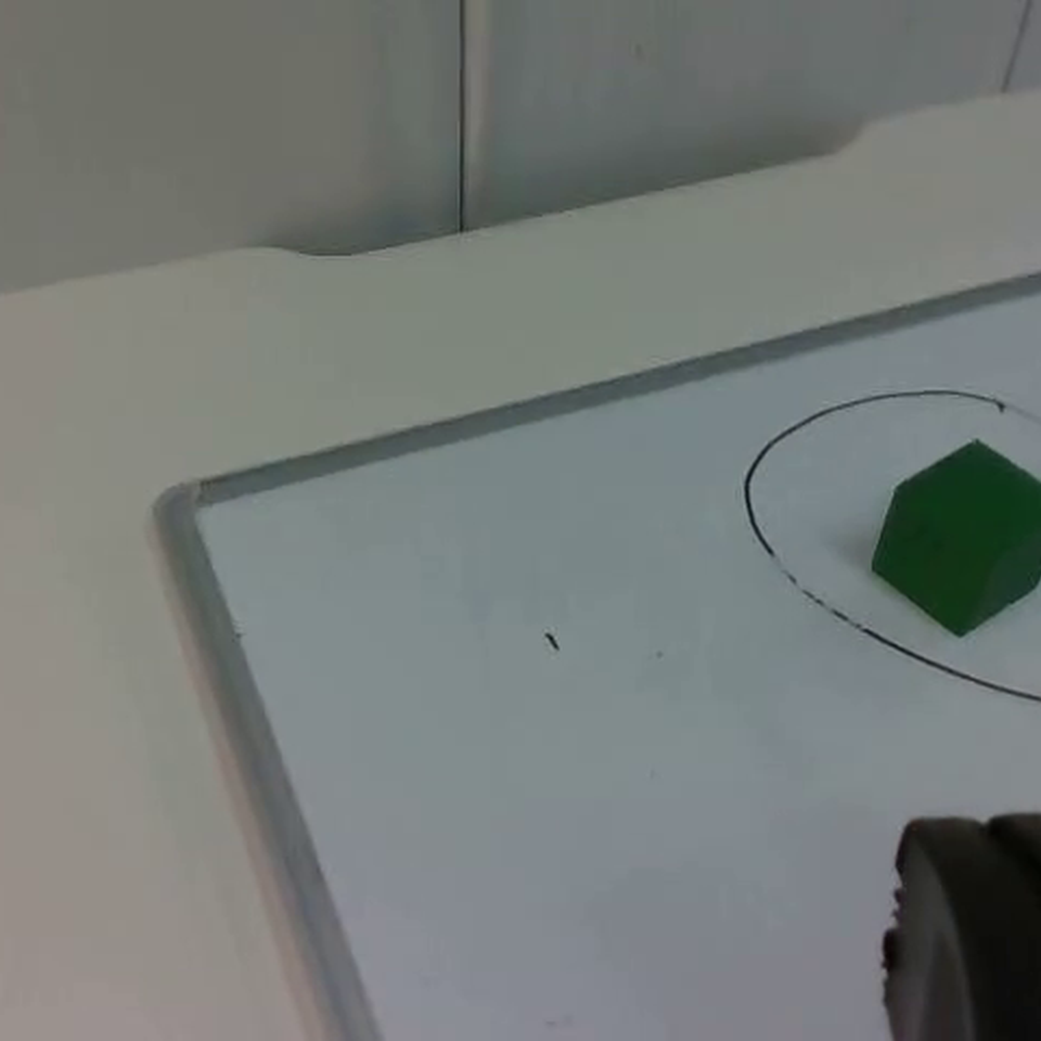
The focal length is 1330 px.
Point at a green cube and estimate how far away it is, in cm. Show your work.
Pixel: (968, 534)
Opposite edges: (920, 606), (1013, 465)
Apparent size = sqrt((1013 - 920)^2 + (606 - 465)^2) = 169 px
Physical size: about 6.8 cm
Depth = focal length * physical size / apparent size = 1330 * 6.8 / 169 = 53.5 cm
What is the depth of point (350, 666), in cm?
53.9
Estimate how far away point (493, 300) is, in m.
0.737
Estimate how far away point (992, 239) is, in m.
0.788
